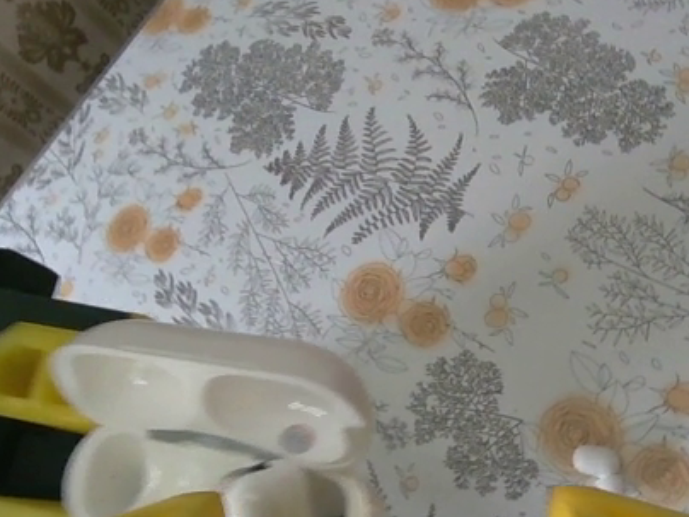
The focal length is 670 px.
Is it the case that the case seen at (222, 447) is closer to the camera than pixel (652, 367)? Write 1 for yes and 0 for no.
1
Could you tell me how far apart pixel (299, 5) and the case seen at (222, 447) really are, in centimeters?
About 49.1 cm.
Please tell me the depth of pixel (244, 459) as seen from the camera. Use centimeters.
About 11.9 cm.
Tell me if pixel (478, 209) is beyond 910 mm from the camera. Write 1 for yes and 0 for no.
0
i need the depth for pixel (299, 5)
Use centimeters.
About 54.9 cm.
